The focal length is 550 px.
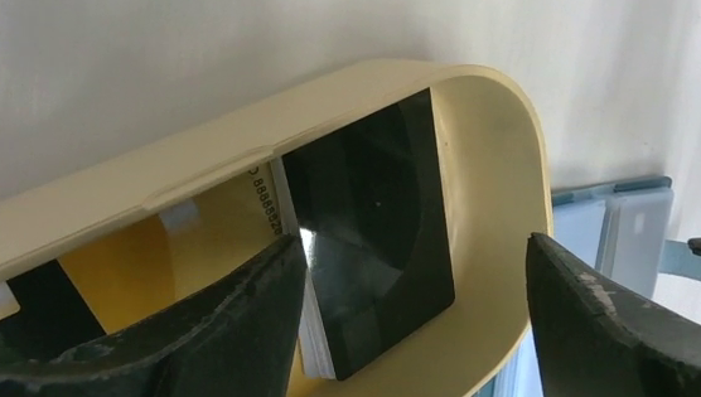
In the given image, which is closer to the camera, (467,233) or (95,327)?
(95,327)

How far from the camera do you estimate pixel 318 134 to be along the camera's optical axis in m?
0.11

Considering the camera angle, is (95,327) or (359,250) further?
(359,250)

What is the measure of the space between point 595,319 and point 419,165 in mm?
92

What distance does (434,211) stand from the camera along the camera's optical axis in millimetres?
179

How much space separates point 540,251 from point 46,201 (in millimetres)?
106

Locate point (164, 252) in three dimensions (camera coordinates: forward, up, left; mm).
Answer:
(137, -13, 44)

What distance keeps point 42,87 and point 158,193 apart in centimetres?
4.7

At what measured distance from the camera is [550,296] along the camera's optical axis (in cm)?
11.4

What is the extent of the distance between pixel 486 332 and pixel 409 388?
1.26 inches

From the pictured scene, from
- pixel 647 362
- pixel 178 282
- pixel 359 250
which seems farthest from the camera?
pixel 359 250

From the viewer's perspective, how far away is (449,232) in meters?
0.19

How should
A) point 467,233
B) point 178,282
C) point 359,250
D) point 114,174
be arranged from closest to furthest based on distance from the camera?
point 114,174, point 178,282, point 359,250, point 467,233

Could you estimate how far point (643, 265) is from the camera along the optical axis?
284mm

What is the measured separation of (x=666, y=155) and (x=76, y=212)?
0.30 metres

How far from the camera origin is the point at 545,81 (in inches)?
8.55

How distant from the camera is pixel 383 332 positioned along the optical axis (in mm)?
179

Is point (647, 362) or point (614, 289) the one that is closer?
point (647, 362)

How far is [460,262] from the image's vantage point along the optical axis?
190mm

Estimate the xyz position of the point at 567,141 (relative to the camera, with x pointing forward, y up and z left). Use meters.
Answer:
(0.237, 0.026, -0.099)

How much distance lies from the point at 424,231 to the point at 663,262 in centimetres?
21.8

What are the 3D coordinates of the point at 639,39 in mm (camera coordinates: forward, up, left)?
(250, 78, -143)

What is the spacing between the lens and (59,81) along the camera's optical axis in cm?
12.7
